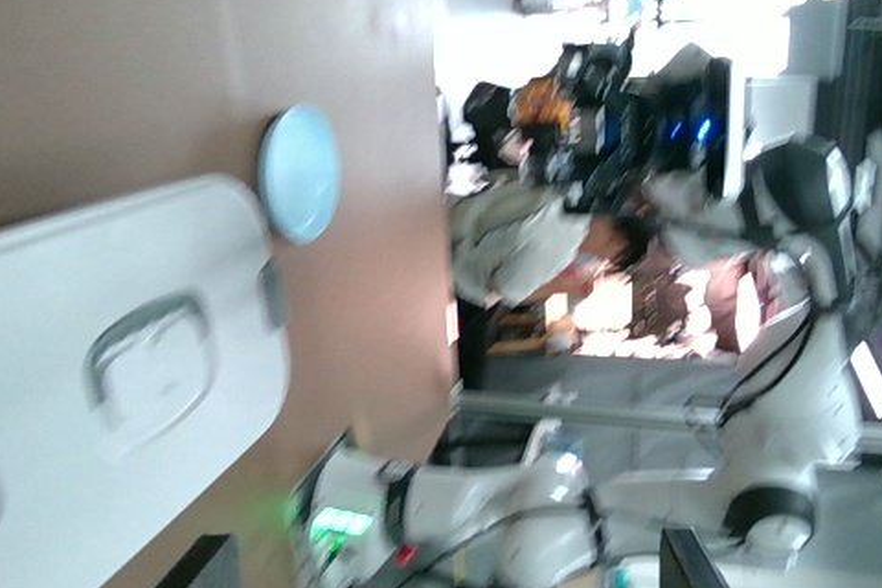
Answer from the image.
State the distance between the gripper fingertips and the box at x=92, y=381.
[A] 79 cm
[B] 334 cm
[C] 163 cm
[D] 39 cm
Answer: D
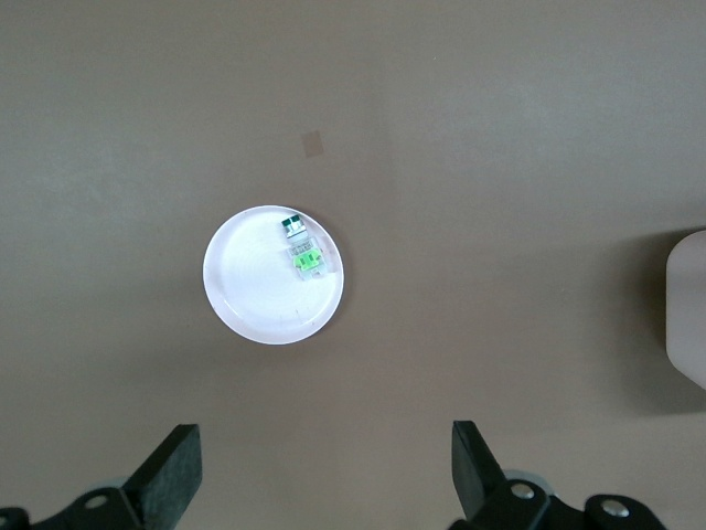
State the distance between the gripper fingertips and the plate at x=259, y=309.
[A] 44 cm
[B] 25 cm
[C] 14 cm
Answer: A
